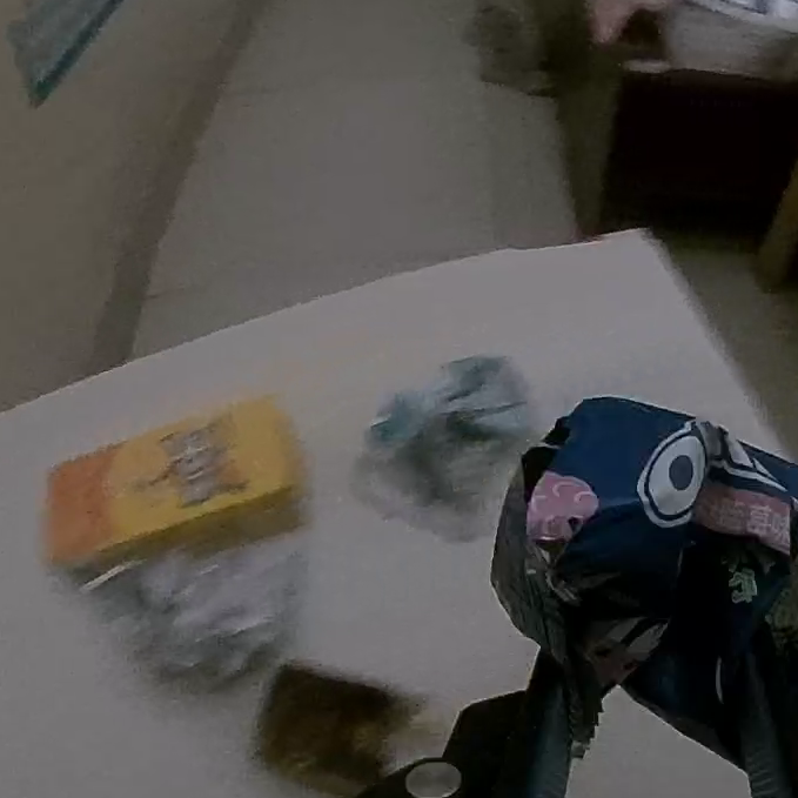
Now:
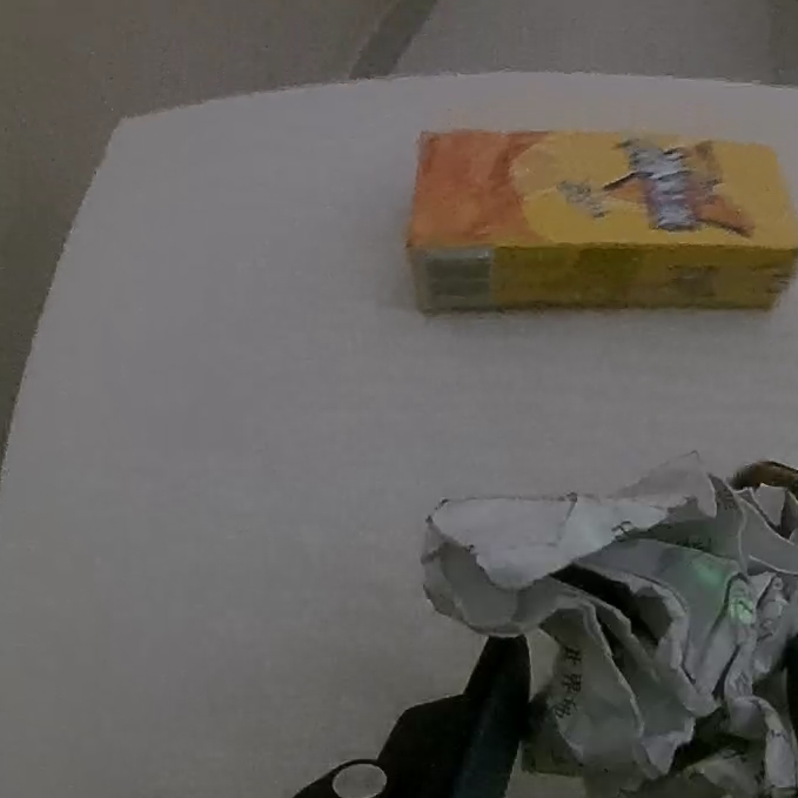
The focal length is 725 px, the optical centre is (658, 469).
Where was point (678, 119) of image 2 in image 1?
[241, 367]
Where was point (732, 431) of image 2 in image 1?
[280, 635]
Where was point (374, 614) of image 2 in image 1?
out of view
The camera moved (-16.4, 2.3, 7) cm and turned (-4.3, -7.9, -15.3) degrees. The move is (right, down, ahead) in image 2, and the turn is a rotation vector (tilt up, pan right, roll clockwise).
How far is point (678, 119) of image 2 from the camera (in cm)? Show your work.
In image 1: (241, 367)
Lens distortion: too large to triangulate
Depth ≈ 30.0 cm
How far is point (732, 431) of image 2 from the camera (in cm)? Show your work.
In image 1: (280, 635)
Lens distortion: too large to triangulate
Depth ≈ 24.3 cm
